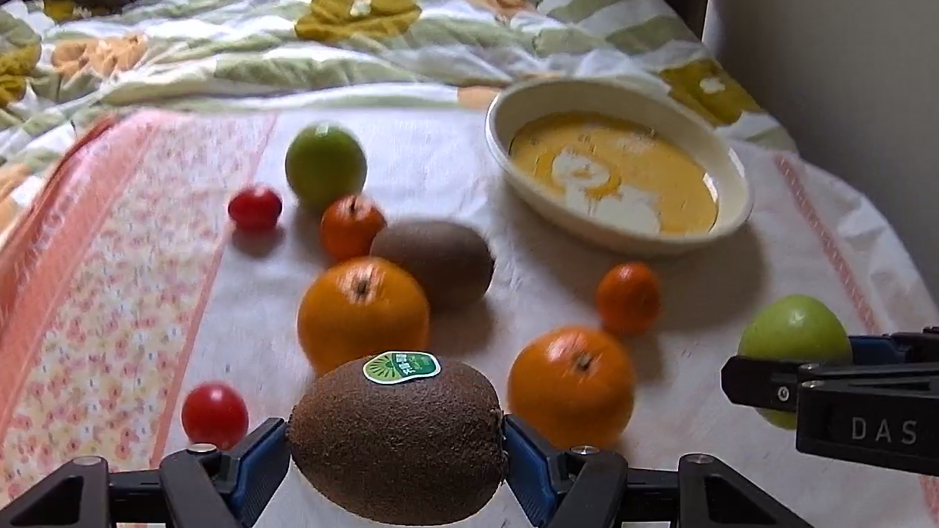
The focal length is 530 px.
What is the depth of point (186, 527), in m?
0.073
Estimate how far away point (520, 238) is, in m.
0.316
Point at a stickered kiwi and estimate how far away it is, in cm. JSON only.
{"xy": [396, 441], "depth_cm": 12.3}
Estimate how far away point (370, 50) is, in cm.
85.0
